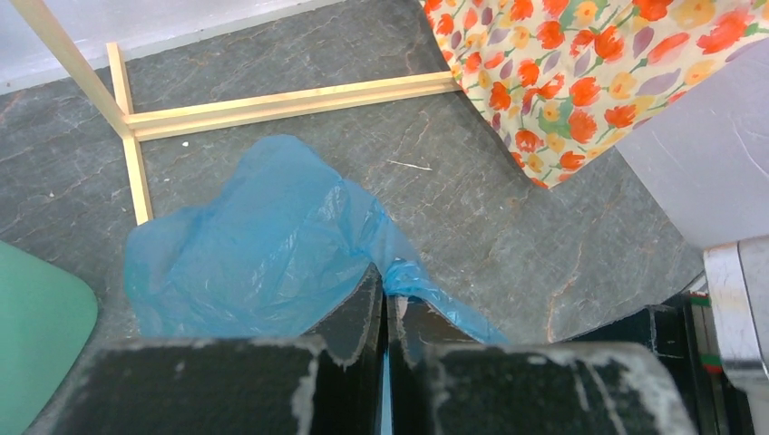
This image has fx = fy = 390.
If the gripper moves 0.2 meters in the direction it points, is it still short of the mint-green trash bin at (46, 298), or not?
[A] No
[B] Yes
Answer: A
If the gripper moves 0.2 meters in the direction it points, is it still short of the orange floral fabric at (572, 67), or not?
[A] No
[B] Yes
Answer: B
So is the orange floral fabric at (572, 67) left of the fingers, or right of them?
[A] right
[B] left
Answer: A
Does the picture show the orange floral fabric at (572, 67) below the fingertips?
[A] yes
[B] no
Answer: B
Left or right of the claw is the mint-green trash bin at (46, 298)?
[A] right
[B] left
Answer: B
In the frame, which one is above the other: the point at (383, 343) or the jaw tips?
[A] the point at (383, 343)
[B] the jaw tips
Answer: B
